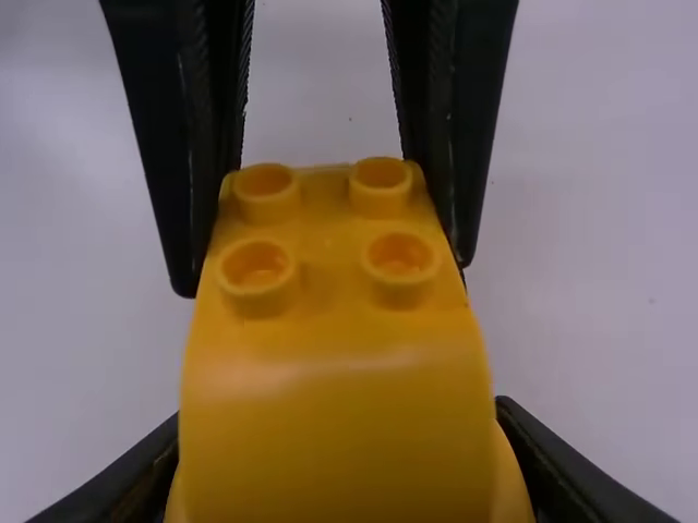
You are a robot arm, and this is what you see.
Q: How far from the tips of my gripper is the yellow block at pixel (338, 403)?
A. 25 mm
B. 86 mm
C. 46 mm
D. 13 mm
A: C. 46 mm
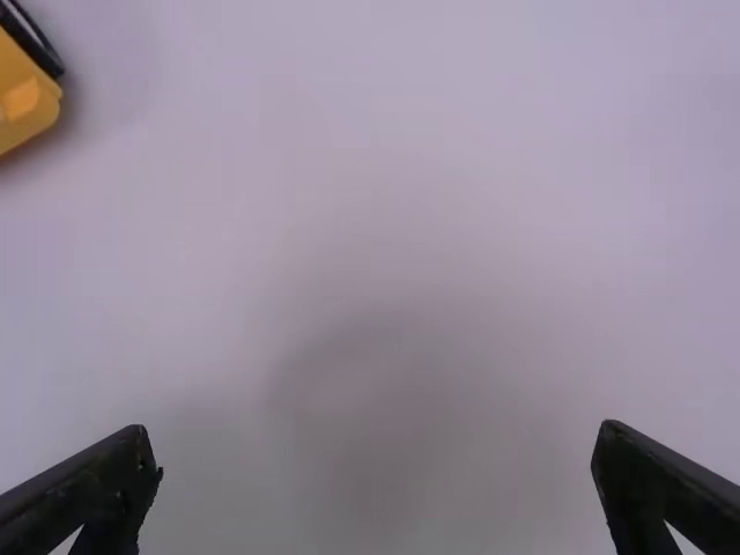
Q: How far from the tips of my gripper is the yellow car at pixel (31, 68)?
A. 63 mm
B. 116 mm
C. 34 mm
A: B. 116 mm
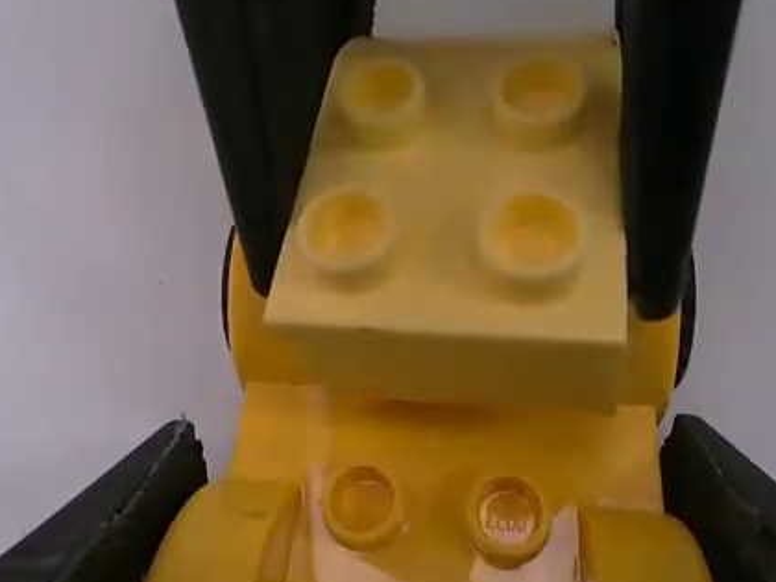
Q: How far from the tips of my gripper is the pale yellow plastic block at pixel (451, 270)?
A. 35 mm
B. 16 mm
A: A. 35 mm
